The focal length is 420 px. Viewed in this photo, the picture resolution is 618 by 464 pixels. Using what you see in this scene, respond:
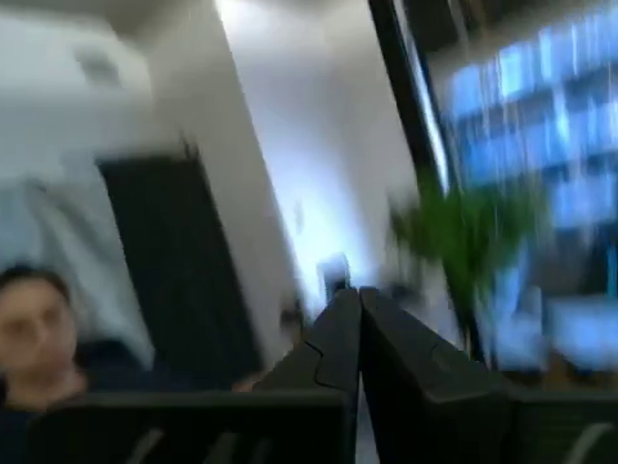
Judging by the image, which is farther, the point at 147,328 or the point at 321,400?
the point at 147,328

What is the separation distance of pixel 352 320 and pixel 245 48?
8.687 feet

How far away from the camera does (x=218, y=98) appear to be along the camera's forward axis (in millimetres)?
2486

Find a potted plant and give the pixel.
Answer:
(468, 239)

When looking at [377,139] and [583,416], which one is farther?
[377,139]

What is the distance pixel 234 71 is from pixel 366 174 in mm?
1038

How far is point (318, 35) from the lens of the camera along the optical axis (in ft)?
9.28

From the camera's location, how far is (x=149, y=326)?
1.83 m

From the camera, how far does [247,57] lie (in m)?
2.46

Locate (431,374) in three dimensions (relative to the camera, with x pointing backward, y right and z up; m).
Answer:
(-0.062, 0.018, -0.021)

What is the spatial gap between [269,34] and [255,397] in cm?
284.2

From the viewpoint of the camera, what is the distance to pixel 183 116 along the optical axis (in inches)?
104.00

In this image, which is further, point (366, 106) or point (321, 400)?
point (366, 106)

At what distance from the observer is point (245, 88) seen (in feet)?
7.88

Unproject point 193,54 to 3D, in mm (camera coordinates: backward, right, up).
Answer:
(-2537, -695, 1072)

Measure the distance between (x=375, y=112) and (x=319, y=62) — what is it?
511 mm

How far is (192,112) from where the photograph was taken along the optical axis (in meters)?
2.60

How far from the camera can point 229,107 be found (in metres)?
2.46
